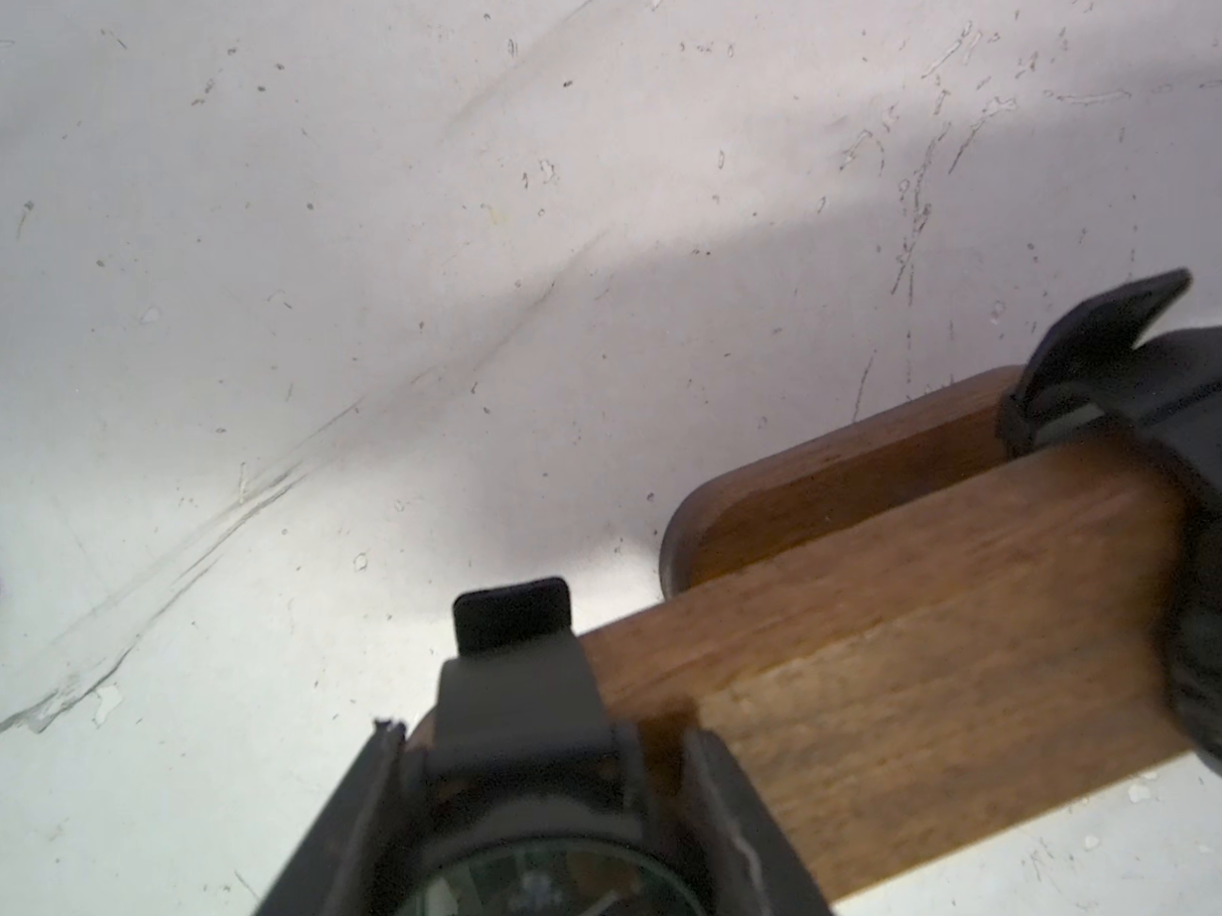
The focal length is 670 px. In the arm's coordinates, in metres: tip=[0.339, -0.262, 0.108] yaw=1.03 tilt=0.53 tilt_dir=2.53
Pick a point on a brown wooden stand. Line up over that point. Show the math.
Brown wooden stand: at (898, 630)
Going straight down, the gripper lands at: (550, 771)
Error right in the image: about 0.051 m
Error up in the image: about 0.019 m
Image right, in the arm's axes = (cos(yaw), sin(yaw)) = (cos(1.03), sin(1.03)) = (0.515, 0.857)
Image up, in the arm's axes = (-sin(yaw), cos(yaw)) = (-0.857, 0.515)
Move = error right * image right + error up * image up = 0.051 * (0.515, 0.857) + 0.019 * (-0.857, 0.515) = (0.010, 0.053) m
Target = tip + move = (0.339, -0.262) + (0.010, 0.053) = (0.349, -0.209) m
Distance to move = sqrt(0.010^2 + 0.053^2) = 0.054 m
Lined up already (within 0.02 m)? 0.054 >= 0.02, so no
